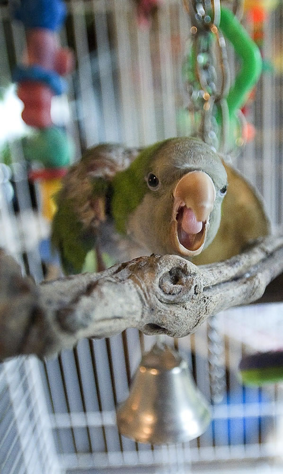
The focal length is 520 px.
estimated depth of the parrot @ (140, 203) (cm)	24
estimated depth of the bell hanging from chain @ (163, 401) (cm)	31
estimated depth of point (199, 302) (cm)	18
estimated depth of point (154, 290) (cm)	17
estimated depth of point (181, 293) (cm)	17
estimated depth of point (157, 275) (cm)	17
